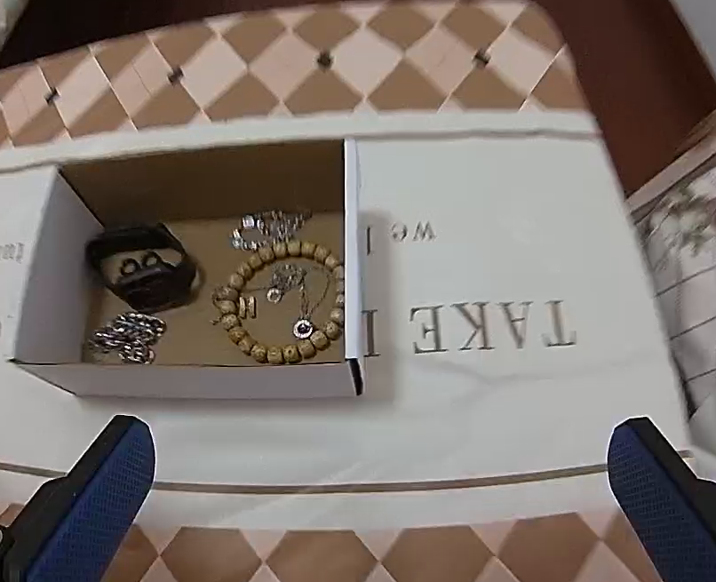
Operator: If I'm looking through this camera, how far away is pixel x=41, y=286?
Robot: 26.7 centimeters.
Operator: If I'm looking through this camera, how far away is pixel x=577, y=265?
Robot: 32.0 centimeters.
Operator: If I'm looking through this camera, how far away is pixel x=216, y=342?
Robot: 31.0 centimeters.
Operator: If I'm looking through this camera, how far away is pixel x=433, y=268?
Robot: 32.3 centimeters.
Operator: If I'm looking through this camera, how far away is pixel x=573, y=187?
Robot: 34.1 centimeters.
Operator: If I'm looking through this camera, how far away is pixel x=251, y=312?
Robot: 31.5 centimeters.
